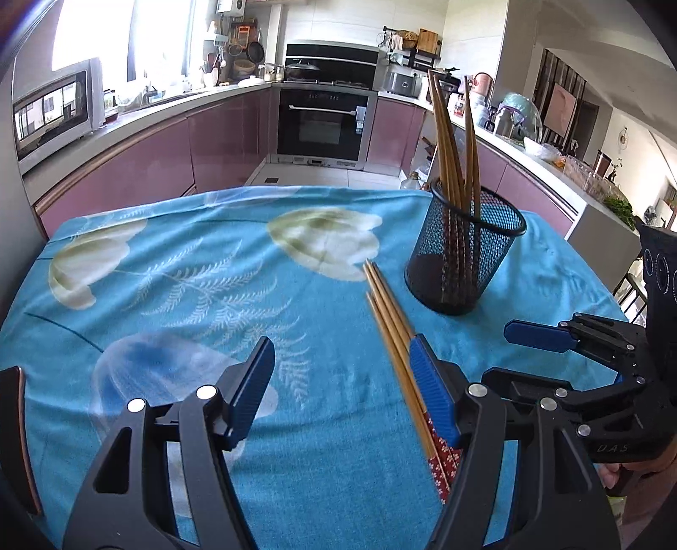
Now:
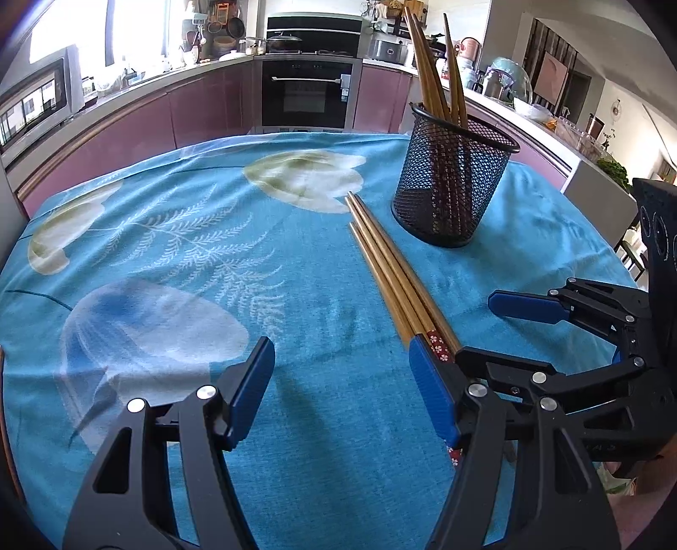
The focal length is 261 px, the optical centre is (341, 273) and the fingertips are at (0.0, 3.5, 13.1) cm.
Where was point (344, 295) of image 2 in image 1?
[360, 363]
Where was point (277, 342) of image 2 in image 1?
[303, 403]
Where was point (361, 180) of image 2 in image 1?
[378, 244]
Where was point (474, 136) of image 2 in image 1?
[485, 225]
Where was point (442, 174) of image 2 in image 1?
[453, 250]
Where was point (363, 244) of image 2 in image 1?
[377, 314]
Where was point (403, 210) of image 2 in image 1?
[415, 280]
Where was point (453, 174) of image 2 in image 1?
[463, 250]
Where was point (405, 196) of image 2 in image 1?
[418, 265]
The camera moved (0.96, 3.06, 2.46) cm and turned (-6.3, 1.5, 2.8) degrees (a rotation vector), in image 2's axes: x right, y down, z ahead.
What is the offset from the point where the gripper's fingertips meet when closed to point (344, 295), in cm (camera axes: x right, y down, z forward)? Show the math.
Same point in image 1: (360, 363)
Lens distortion: too large to triangulate
Depth ~ 16.0 cm
Right of the camera = (x - centre x) * depth / focal length = (344 - 341) * 16.0 / 261 = 0.2 cm
Down from the camera = (y - centre y) * depth / focal length = (295 - 273) * 16.0 / 261 = 1.3 cm
Offset = (right, down, depth) - fingertips = (0.2, 1.3, 16.0) - (0.0, 3.5, 13.1) = (0.2, -2.2, 2.9) cm
Between the fingers? no
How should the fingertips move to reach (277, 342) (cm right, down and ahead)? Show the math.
Same point in image 1: (303, 403)
Lens distortion: too large to triangulate
Depth ~ 13.4 cm
Right of the camera ~ -3.4 cm
Down from the camera ~ 3.8 cm
Offset = (right, down, depth) - fingertips = (-3.4, 3.8, 13.4) - (0.0, 3.5, 13.1) = (-3.4, 0.3, 0.3) cm
Between the fingers? maybe
